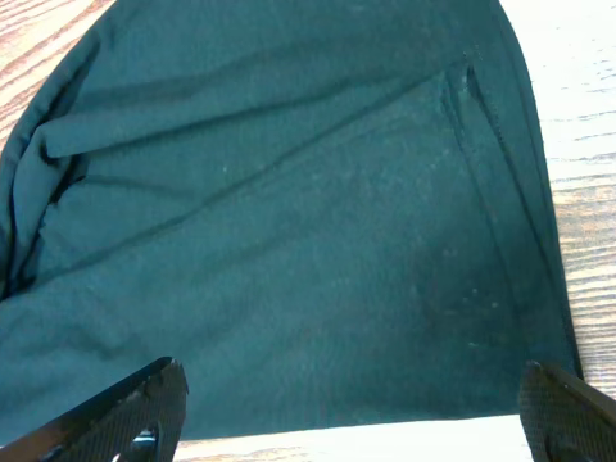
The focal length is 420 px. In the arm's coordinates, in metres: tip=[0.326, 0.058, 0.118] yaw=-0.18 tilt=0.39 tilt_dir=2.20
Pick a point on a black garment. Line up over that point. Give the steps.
Black garment: at (262, 212)
Where the gripper would land: (424, 258)
Error right in the image ≈ -0.094 m
Error up in the image ≈ 0.020 m
Image right, in the arm's axes = (cos(yaw), sin(yaw)) = (cos(-0.18), sin(-0.18)) = (0.984, -0.179)
Image up, in the arm's axes = (-sin(yaw), cos(yaw)) = (0.179, 0.984)
Move = error right × image right + error up × image up = -0.094 × (0.984, -0.179) + 0.020 × (0.179, 0.984) = (-0.089, 0.037) m
Goal = tip + move = (0.326, 0.058) + (-0.089, 0.037) = (0.237, 0.095) m
Distance to move = √((-0.089)² + 0.037²) = 0.096 m
Lined up before the move (within 0.02 m)? 0.096 ≥ 0.02, so no
